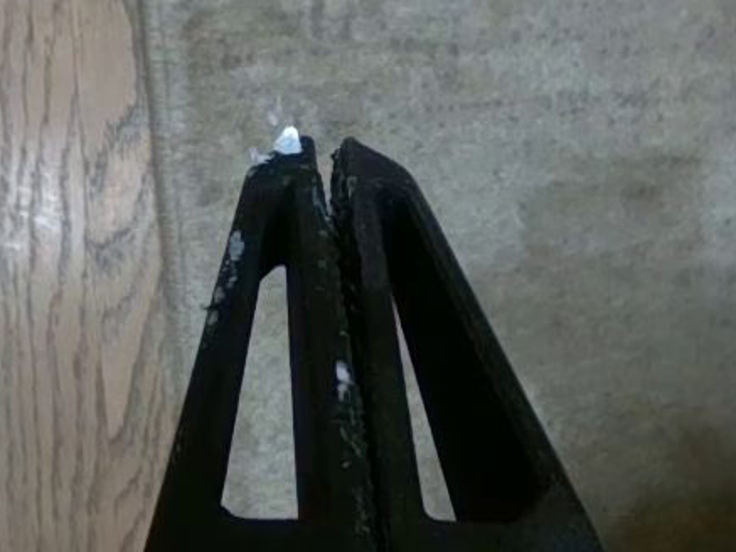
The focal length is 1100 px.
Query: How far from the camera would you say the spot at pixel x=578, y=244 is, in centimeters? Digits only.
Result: 57.8
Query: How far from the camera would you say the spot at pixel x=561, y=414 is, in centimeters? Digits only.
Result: 58.1
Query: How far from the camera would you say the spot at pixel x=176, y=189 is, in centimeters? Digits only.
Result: 55.4
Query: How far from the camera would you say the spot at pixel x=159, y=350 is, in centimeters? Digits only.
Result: 56.2
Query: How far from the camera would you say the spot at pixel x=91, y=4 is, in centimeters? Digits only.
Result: 54.8
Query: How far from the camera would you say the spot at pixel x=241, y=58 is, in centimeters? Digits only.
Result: 55.4
